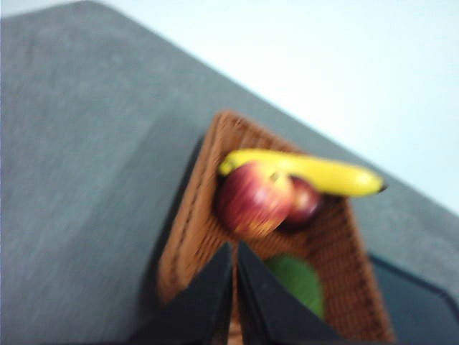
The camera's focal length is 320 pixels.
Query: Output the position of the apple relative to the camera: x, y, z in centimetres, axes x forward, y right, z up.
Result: [29.1, 1.6, -2.4]
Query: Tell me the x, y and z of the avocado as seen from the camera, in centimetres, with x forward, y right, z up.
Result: [24.5, 4.7, -8.2]
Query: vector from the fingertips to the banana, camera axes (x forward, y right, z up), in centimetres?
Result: [26.3, 8.7, 3.0]
